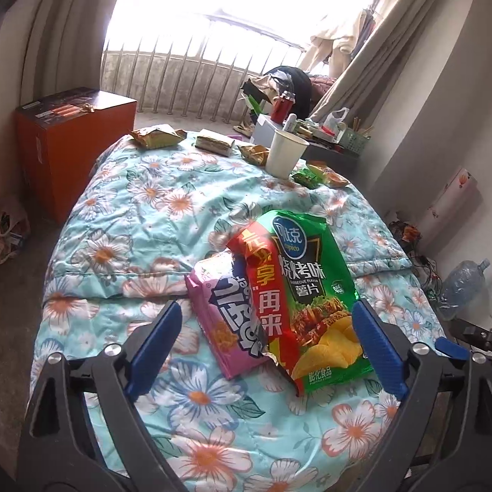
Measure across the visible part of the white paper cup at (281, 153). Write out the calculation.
True size ≈ 5.7 cm
Opposite edges: (269, 150), (297, 159)
Size in pixels = sqrt((297 - 269)^2 + (159 - 150)^2) = 29 px
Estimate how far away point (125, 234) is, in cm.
22.4
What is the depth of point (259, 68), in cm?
178.6
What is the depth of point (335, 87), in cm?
116.7
